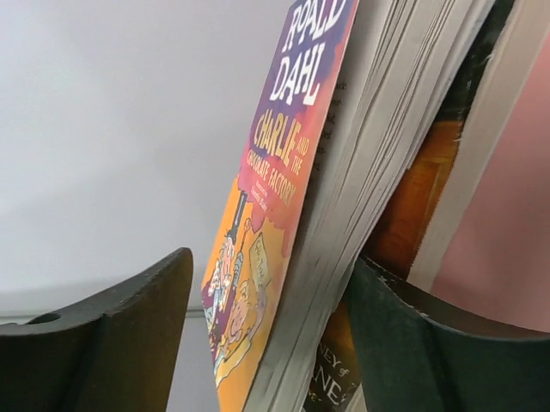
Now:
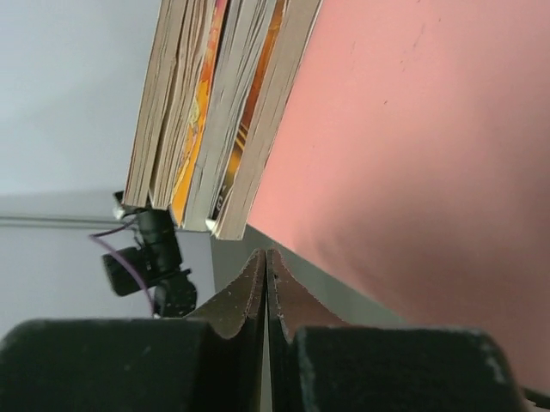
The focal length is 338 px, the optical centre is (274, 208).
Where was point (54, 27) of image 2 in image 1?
[61, 122]
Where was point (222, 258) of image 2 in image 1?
hidden
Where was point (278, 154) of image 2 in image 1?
hidden
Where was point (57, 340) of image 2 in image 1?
on the gripper
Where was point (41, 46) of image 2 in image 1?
[43, 142]
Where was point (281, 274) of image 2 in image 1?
on the gripper
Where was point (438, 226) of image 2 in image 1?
out of view
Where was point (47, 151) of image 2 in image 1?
[35, 247]
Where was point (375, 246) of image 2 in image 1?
out of view
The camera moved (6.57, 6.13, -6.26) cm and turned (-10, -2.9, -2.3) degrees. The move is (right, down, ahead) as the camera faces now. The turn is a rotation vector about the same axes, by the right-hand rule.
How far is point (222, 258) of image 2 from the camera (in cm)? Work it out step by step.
Same point in image 1: hidden, so can't triangulate
Depth ~ 108.1 cm
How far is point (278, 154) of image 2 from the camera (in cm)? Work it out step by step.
Same point in image 1: hidden, so can't triangulate
Depth ~ 19.7 cm
